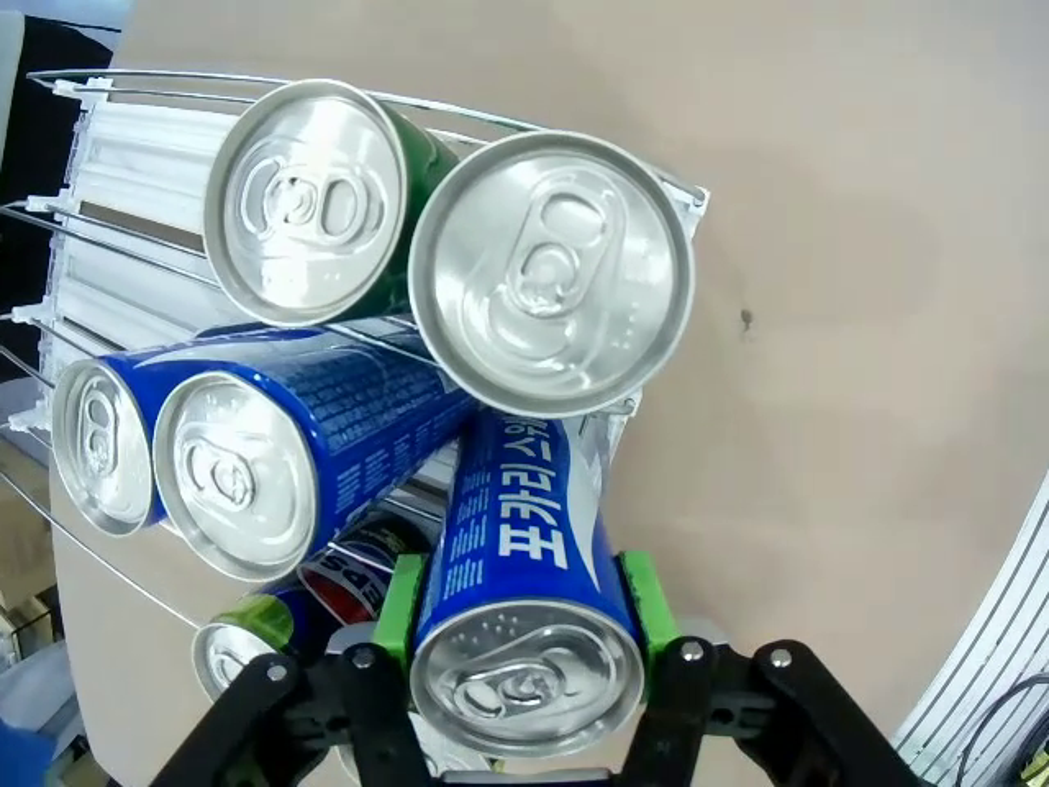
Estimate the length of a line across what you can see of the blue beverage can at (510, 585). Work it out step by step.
True size ~ 4.4 cm
Edge pixels: (429, 573), (627, 604)
Size in the image = sqrt((627 - 429)**2 + (604 - 573)**2) = 200 px
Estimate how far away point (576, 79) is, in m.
0.23
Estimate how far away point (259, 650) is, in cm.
15.9
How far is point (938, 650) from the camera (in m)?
0.24
